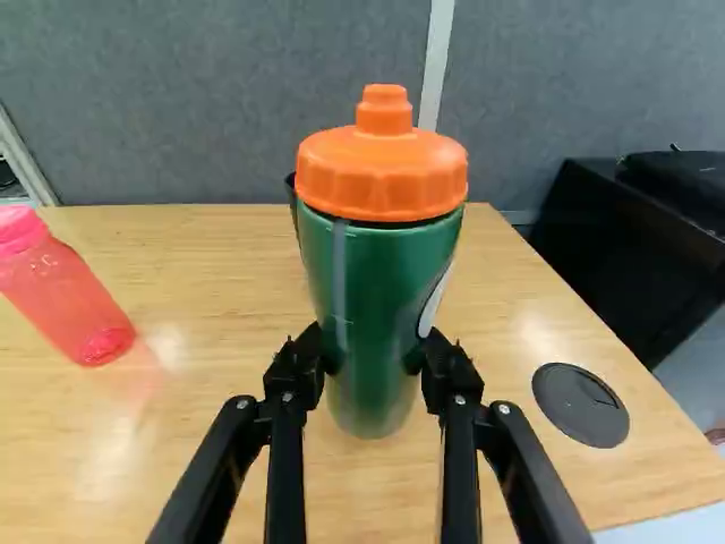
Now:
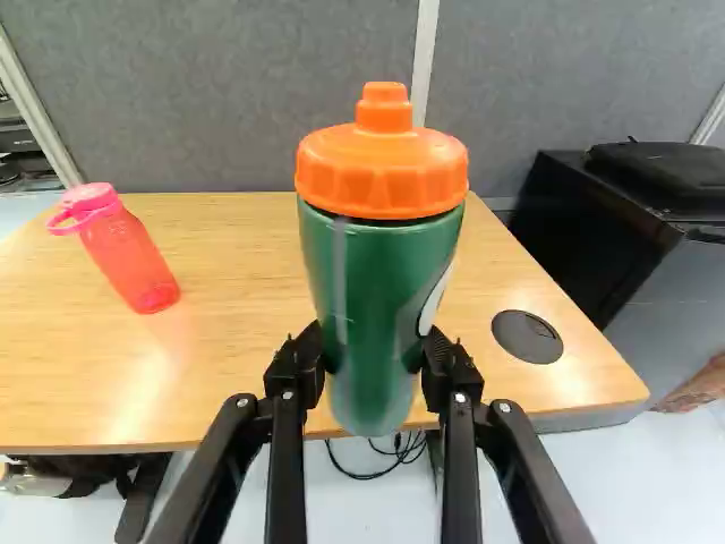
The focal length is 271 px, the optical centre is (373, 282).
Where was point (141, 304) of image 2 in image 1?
[82, 353]
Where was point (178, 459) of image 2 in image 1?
hidden
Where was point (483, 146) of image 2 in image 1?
[501, 154]
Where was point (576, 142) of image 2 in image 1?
[608, 150]
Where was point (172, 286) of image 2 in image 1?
[126, 327]
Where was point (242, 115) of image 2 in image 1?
[229, 116]
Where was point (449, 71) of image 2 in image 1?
[466, 69]
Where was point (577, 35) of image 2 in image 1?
[612, 31]
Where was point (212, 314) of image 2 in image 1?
[172, 368]
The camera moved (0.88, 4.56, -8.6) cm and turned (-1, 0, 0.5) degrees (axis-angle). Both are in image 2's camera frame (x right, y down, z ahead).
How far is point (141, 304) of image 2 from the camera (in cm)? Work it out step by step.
Same point in image 1: (82, 353)
Lens distortion: too large to triangulate
Estimated depth ≈ 36.0 cm
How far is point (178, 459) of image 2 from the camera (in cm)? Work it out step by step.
Same point in image 1: hidden, so can't triangulate
Estimated depth ≈ 81.2 cm
